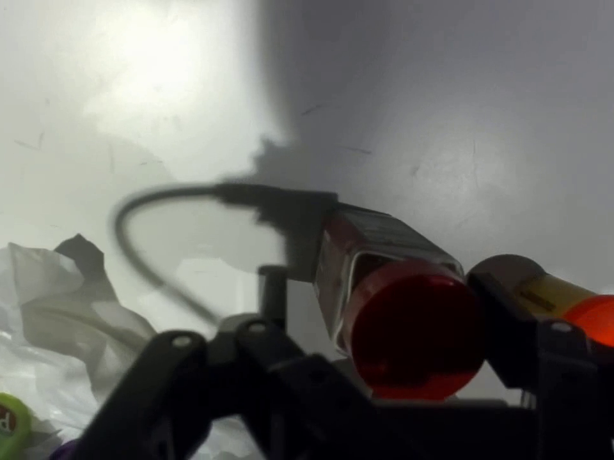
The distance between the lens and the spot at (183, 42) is 21.5 centimeters.
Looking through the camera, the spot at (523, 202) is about 25.3 centimeters away.
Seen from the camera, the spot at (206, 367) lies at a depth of 11.1 centimeters.
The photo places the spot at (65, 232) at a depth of 23.2 centimeters.
